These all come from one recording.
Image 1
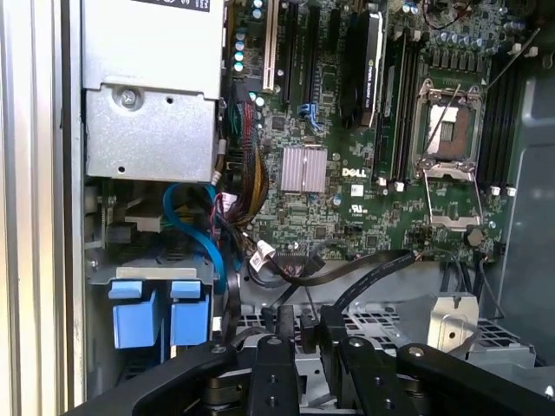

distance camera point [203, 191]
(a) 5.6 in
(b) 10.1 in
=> b
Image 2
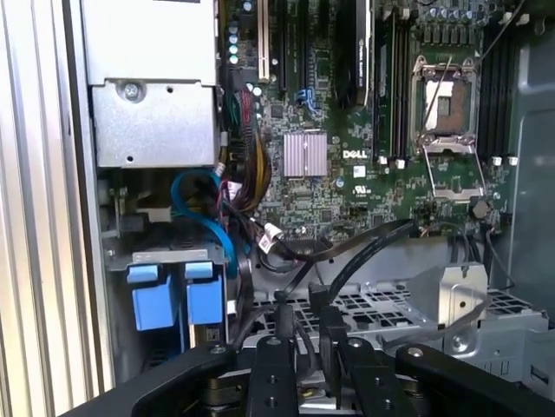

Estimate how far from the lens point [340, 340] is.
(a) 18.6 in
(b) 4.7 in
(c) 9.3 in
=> b
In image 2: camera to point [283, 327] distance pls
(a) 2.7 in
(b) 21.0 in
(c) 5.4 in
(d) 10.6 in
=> c
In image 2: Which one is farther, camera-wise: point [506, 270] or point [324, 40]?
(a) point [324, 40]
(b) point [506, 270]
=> b
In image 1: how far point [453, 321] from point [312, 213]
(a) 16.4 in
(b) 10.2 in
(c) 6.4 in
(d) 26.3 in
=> c
